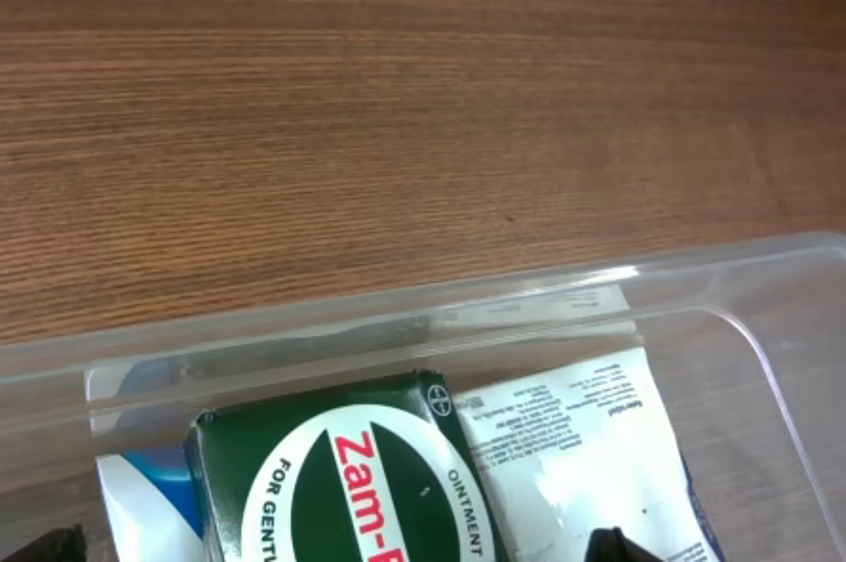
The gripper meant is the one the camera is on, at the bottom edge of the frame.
the green Zam-Buk box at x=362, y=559 ahead of fingertips along the gripper's axis (inches)	0.9
the green Zam-Buk box lateral offset from jaws (inches)	0.2 right
